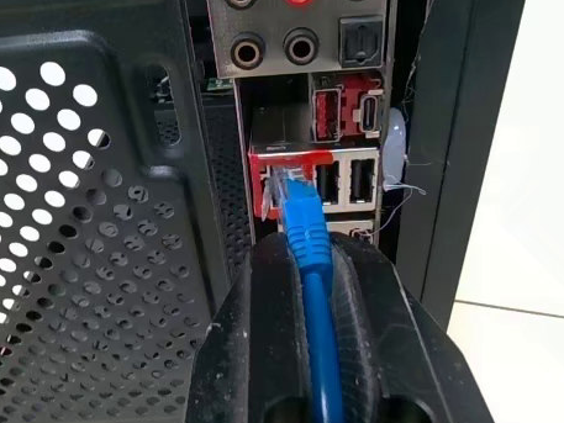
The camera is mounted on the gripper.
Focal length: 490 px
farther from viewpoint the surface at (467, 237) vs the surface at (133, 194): The surface at (467, 237)
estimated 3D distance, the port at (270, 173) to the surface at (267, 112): 1.7 cm
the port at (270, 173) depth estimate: 11.6 cm
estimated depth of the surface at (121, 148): 10.5 cm
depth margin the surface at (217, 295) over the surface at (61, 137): 3.2 cm
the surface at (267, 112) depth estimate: 12.2 cm
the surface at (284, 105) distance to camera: 12.3 cm
